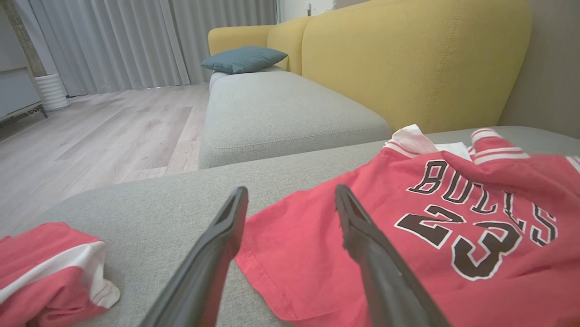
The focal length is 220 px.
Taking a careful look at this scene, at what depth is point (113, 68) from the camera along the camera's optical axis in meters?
2.963

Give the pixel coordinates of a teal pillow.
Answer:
[244, 59]

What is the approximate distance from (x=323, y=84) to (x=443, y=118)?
0.714 m

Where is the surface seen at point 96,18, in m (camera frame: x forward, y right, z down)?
(2.654, -2.455, -1.969)

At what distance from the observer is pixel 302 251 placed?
7.96 inches

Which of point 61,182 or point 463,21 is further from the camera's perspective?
point 61,182

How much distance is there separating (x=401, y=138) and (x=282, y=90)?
669mm

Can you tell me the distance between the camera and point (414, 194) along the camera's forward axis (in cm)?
27.1

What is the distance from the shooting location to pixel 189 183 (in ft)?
1.128

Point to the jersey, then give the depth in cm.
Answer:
[407,245], 19.4 cm

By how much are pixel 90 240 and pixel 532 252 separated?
1.304 ft

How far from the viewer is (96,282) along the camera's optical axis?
172mm

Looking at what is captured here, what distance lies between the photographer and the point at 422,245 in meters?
0.192

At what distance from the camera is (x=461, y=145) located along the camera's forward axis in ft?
1.178

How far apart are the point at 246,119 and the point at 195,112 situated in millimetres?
1605

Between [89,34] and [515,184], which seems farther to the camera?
[89,34]

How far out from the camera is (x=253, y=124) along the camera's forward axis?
0.604m

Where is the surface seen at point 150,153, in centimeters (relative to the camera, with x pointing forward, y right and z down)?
(130.7, -83.2, -11.9)

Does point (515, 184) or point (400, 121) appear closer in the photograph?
point (515, 184)
